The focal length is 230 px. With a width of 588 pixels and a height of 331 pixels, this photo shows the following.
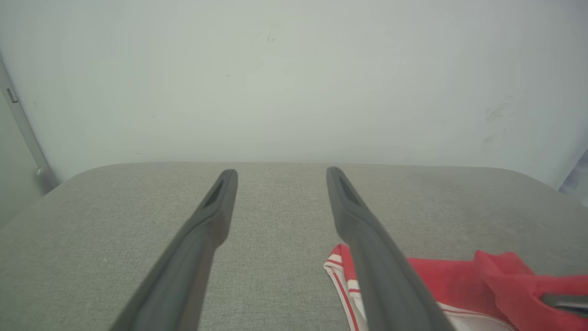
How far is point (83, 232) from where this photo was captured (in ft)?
0.980

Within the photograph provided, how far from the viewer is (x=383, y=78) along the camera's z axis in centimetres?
63.8

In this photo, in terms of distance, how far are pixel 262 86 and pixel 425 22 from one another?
0.461 m

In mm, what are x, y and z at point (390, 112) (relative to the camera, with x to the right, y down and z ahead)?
(297, -136, 687)

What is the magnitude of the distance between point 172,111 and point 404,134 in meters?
0.706

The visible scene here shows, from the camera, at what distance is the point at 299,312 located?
0.224 m

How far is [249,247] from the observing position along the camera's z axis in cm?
29.0

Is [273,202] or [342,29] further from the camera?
[342,29]

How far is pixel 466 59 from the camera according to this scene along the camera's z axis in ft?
2.092

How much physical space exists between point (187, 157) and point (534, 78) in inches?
44.48

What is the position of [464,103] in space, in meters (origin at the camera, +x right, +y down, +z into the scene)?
(0.545, -0.171, 0.702)

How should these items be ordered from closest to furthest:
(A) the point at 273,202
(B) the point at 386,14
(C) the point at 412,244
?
(C) the point at 412,244 → (A) the point at 273,202 → (B) the point at 386,14

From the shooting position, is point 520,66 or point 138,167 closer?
point 138,167

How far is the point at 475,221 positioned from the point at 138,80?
0.796 meters

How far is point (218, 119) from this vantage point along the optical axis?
0.644m

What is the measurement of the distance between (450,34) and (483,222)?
0.517 meters

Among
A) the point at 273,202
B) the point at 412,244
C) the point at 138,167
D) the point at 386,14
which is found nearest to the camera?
the point at 412,244

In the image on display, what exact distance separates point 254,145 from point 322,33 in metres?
0.357

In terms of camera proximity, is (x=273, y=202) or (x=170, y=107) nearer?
(x=273, y=202)

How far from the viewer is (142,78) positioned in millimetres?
578

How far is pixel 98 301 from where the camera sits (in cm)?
21.9

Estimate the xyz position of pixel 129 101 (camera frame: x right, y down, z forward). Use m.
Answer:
(-0.442, -0.150, 0.603)

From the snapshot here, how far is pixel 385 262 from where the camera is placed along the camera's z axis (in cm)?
6.2
